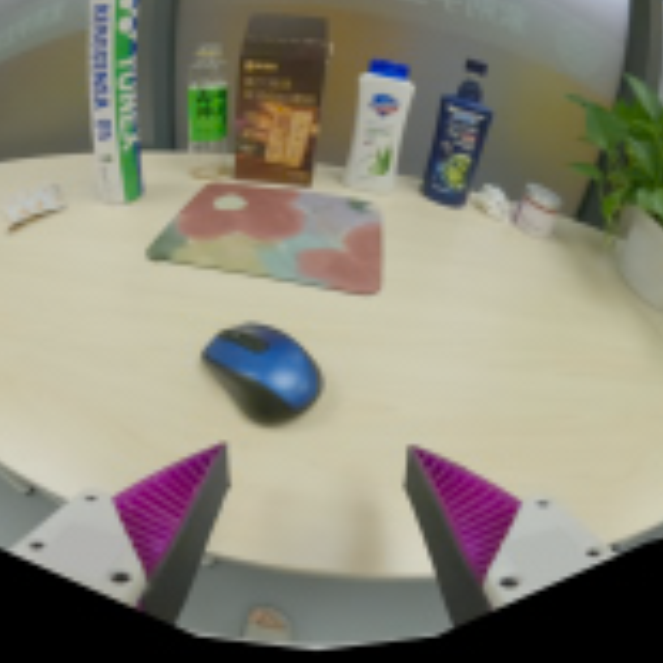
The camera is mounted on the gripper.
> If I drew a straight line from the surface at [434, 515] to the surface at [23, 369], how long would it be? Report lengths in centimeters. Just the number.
32.2
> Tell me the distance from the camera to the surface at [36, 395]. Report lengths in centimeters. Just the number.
22.3
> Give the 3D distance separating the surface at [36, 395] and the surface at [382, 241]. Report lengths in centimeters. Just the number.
39.5
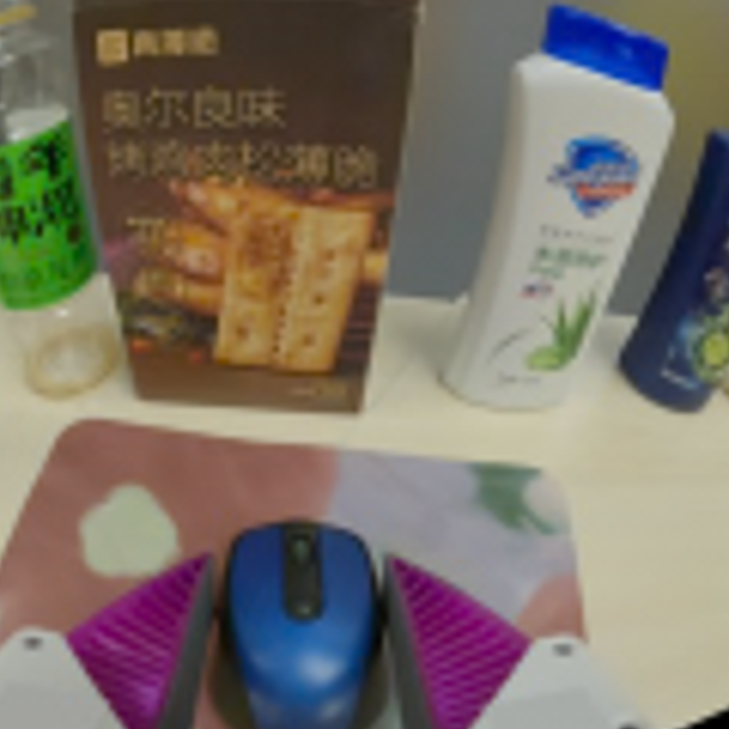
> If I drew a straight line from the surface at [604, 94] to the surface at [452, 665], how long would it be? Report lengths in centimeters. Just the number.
19.6
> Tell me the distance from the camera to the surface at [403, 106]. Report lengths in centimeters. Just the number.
16.4
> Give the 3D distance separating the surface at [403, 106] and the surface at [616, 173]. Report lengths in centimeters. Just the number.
9.7
